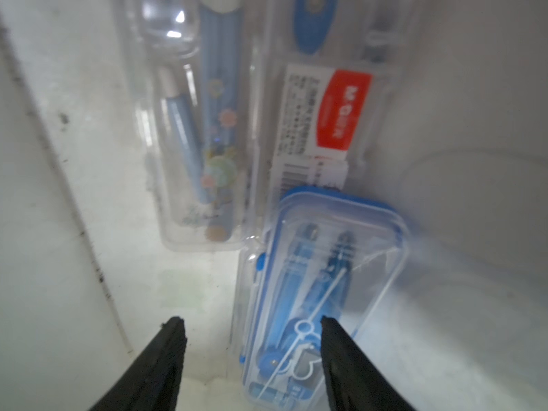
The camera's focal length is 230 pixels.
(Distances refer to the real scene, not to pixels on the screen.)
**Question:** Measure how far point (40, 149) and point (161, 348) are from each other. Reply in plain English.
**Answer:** 0.101 metres

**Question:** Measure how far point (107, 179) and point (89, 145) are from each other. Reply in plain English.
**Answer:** 0.019 metres

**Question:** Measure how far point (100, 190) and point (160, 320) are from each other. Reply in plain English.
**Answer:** 0.111 metres

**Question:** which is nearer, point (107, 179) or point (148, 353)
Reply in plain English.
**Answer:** The nearer one is point (148, 353).

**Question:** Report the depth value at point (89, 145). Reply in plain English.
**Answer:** 0.101 metres from the camera.

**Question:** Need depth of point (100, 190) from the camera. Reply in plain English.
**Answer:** Approximately 0.116 metres.

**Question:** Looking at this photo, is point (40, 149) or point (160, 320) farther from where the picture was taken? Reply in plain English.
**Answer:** The more distant is point (160, 320).

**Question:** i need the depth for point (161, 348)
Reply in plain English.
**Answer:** I'd say 0.073 metres.

